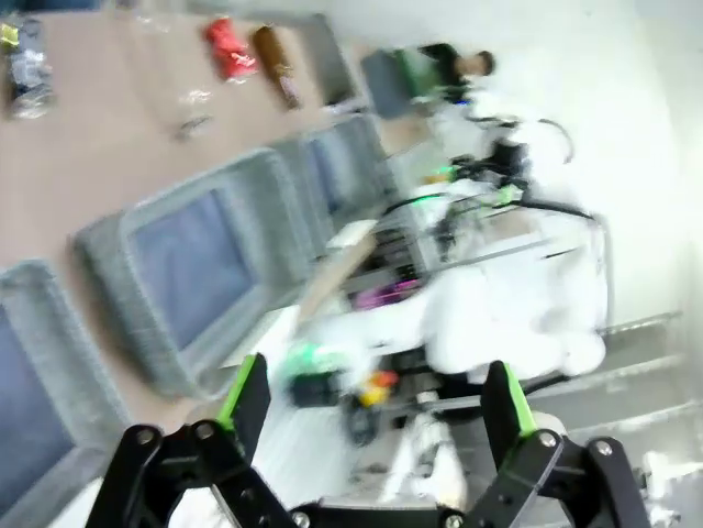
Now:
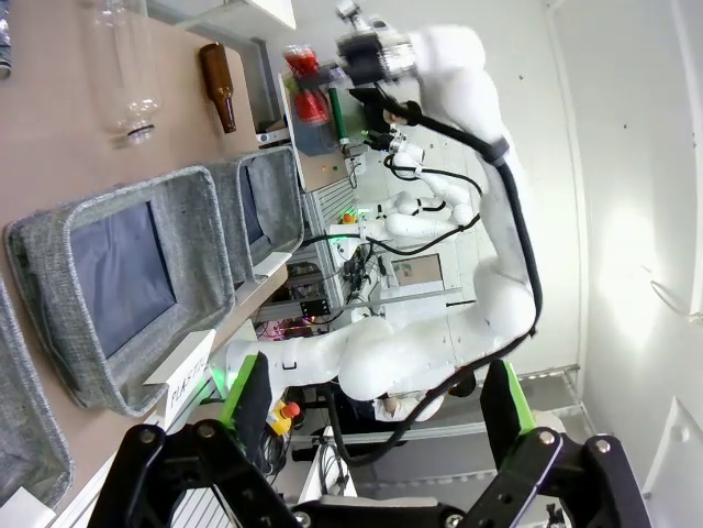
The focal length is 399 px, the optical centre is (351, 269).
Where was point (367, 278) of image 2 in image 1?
[463, 236]
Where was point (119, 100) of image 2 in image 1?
[172, 99]
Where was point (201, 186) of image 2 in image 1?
[267, 167]
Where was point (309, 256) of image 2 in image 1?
[398, 221]
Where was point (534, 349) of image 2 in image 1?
[637, 295]
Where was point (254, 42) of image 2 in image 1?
[314, 15]
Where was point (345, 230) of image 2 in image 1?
[433, 190]
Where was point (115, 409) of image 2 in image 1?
[191, 395]
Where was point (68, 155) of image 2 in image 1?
[124, 158]
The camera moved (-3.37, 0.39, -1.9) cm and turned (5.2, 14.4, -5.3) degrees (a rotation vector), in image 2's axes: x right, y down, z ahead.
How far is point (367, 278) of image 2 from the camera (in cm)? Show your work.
Same point in image 1: (463, 236)
Lens distortion: small
Without the rotation = (463, 236) rotated by (-5.2, -14.4, 5.3) degrees = (361, 278)
Disparity in x = 361 - 367 = -6 px, too small to triangulate
Estimated depth: about 236.6 cm
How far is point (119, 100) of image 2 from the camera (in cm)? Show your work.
Same point in image 1: (172, 99)
Lens distortion: too large to triangulate
Estimated depth: about 47.5 cm
